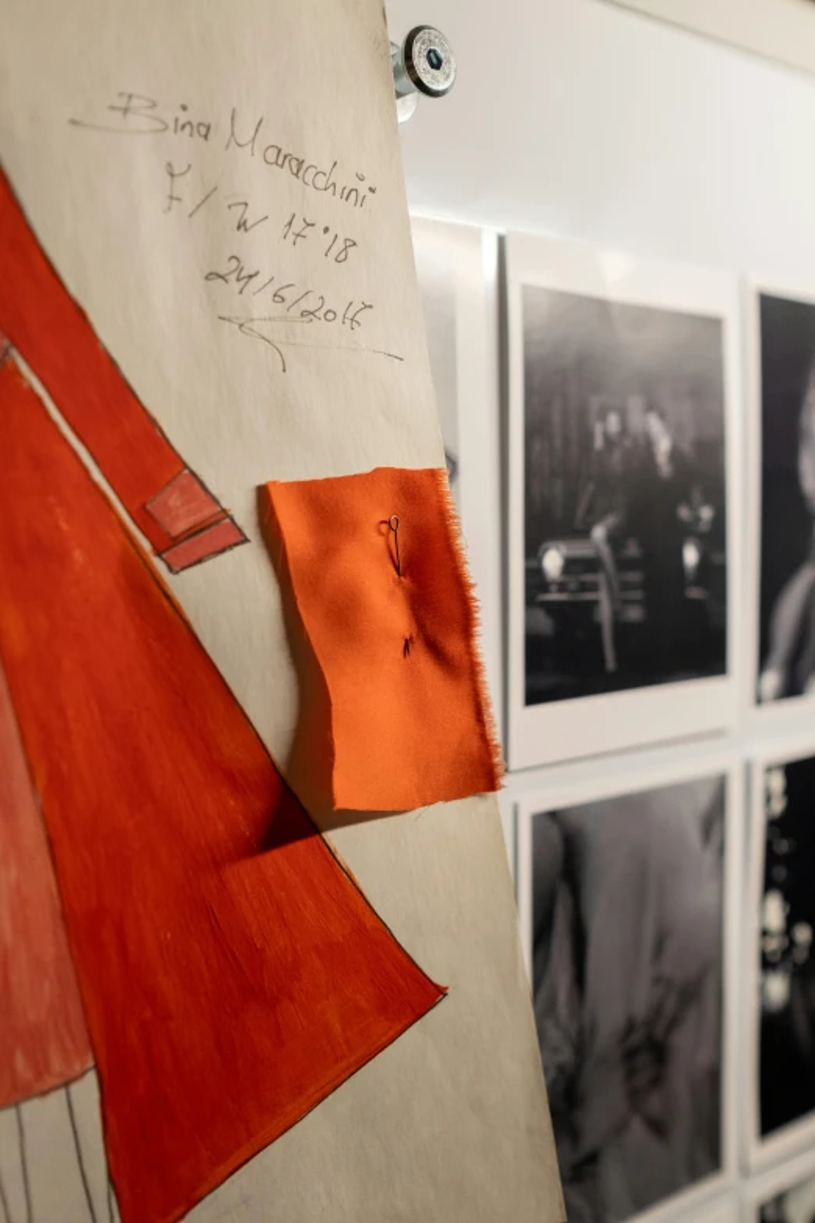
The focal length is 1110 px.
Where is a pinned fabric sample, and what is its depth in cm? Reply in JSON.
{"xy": [386, 636], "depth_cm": 23.1}
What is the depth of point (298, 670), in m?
0.223
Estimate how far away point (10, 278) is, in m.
0.198
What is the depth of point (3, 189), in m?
0.198
